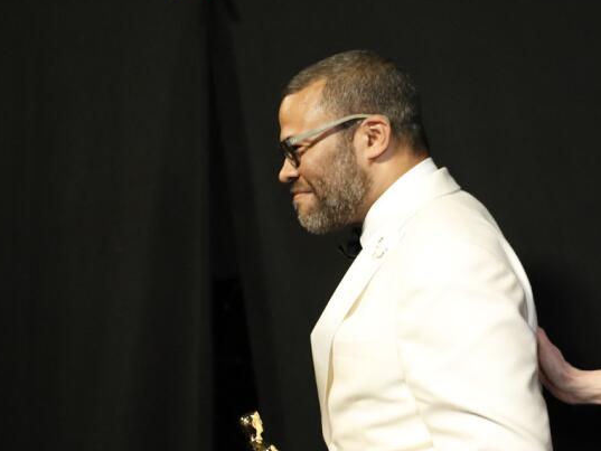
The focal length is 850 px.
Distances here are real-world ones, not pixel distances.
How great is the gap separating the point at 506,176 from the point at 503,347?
0.99m

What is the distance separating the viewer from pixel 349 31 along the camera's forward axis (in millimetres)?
2207

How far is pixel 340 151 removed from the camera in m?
1.53

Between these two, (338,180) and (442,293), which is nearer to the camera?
(442,293)

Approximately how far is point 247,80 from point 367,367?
1.20 metres

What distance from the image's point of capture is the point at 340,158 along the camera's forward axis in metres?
1.53

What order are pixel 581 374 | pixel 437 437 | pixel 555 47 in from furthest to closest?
pixel 555 47 → pixel 581 374 → pixel 437 437

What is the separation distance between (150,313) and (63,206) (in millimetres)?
457

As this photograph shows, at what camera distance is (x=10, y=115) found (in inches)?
110

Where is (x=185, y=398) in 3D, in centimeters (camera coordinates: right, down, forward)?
(-32, 50, 247)

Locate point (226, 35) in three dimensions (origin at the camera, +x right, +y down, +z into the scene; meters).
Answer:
(-0.19, -0.52, 2.40)

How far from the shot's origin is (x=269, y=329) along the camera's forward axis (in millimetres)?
2371

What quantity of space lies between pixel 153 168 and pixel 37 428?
0.93 meters

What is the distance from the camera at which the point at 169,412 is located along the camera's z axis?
8.22 feet

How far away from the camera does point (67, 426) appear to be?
106 inches

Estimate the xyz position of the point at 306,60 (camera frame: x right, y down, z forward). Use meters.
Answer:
(0.02, -0.43, 2.26)

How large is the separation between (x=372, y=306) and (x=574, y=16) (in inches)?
41.5

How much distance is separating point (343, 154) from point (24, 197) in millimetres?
1551

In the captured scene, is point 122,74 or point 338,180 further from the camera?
point 122,74

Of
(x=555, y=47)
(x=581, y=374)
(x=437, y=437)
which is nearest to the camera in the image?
(x=437, y=437)

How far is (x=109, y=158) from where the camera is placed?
2.58 meters

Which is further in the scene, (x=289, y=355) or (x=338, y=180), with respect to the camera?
(x=289, y=355)

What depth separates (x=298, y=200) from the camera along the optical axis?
1.60m
